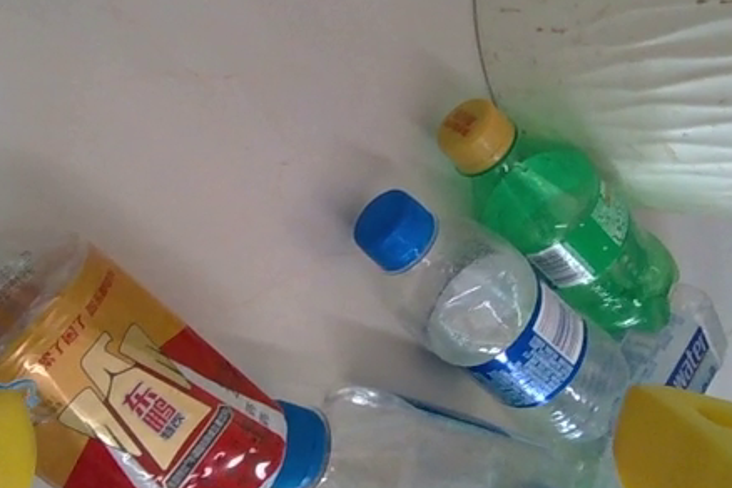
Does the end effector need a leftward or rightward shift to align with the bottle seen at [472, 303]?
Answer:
For the bottle seen at [472, 303], it's right.
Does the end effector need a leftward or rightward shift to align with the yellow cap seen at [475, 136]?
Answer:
For the yellow cap seen at [475, 136], it's right.
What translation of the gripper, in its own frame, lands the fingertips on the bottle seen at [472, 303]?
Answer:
The hand-frame displacement from the fingertips to the bottle seen at [472, 303] is 6.2 centimetres to the right, 8.9 centimetres down and 14.9 centimetres forward.
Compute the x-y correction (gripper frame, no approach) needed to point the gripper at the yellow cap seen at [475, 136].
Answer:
Go 6.6 centimetres to the right and 3.3 centimetres down.
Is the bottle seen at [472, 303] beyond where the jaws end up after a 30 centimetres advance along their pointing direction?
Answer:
no
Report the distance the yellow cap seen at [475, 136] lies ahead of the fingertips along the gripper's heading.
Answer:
About 19.0 centimetres, forward only.
